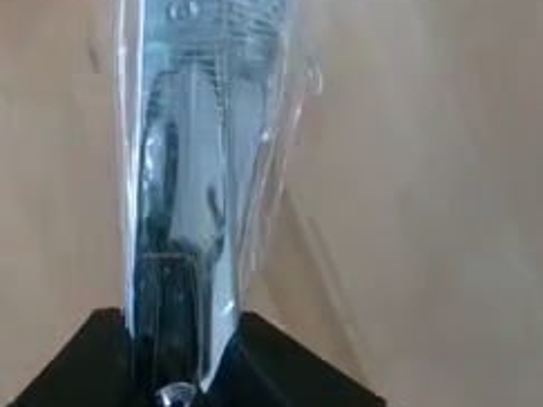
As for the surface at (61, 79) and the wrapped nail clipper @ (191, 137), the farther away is the surface at (61, 79).
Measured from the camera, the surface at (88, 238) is 13.6 cm away.
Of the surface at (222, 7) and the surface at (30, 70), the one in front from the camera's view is the surface at (222, 7).
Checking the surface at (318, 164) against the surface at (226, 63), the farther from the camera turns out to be the surface at (318, 164).
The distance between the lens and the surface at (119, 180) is 13.8 cm.
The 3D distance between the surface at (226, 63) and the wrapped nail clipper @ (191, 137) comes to 1.2 cm.
